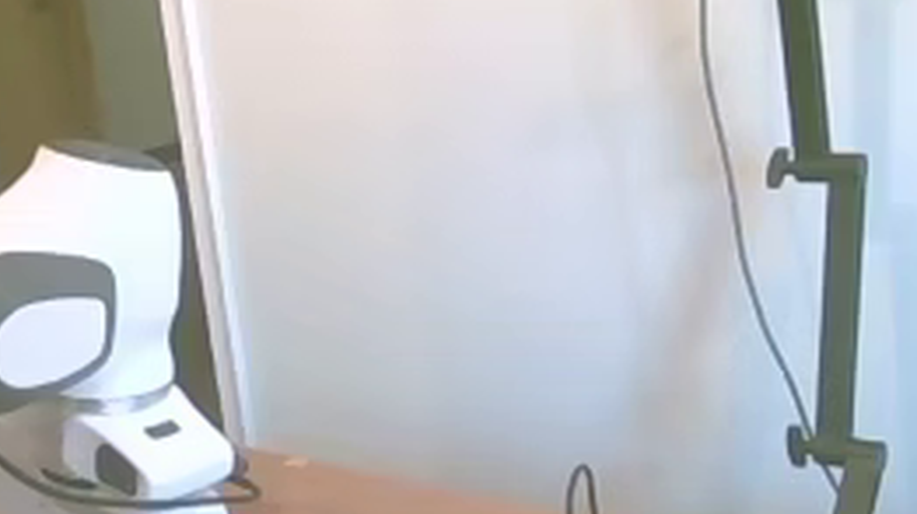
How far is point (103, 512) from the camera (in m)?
0.78
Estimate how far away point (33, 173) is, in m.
0.72
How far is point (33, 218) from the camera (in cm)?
69.0
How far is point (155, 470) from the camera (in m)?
0.72
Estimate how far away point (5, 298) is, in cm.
65.5
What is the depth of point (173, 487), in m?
0.72
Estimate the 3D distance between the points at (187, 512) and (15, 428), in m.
0.14
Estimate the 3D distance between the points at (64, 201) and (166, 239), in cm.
6.4
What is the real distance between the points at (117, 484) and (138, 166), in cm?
17.0
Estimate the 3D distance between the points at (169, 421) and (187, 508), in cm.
5.1
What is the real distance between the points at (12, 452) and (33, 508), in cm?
3.7
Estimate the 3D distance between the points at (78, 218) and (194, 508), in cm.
17.0
